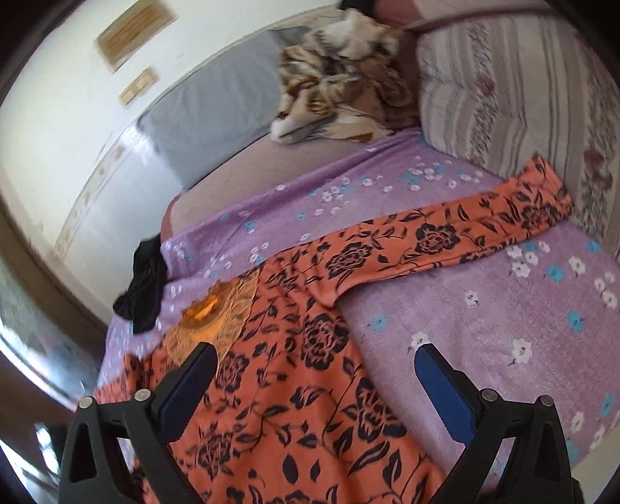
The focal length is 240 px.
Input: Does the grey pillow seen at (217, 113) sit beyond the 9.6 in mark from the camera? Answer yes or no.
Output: yes
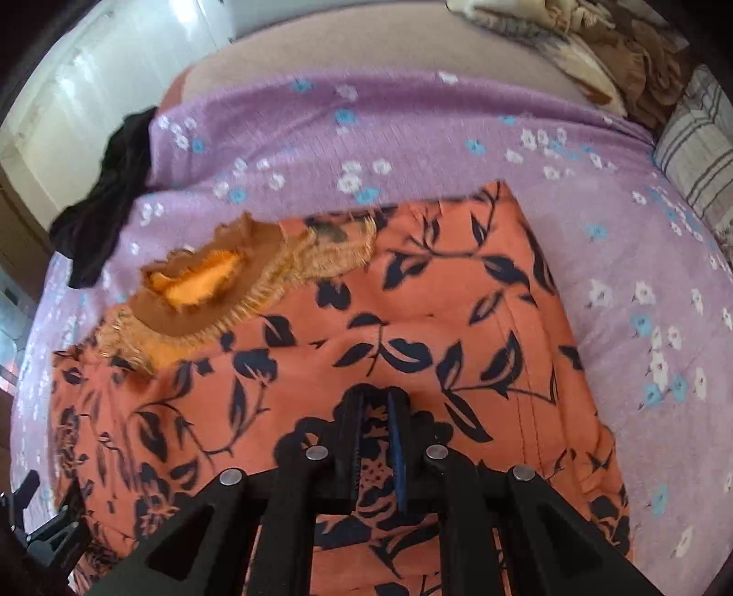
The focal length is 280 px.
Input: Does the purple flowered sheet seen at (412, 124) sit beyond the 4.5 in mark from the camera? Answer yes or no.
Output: yes
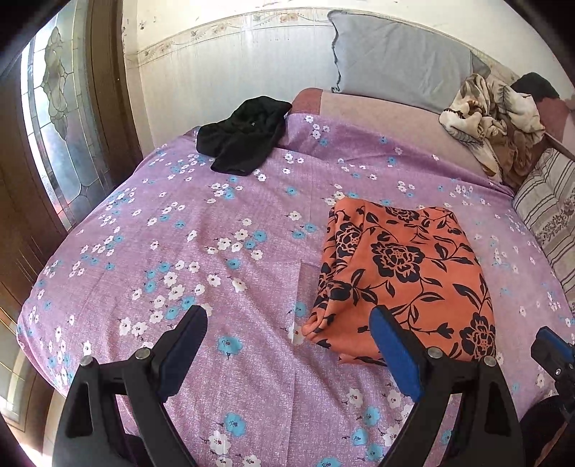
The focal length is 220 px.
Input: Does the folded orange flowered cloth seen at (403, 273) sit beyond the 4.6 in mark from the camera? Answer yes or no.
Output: yes
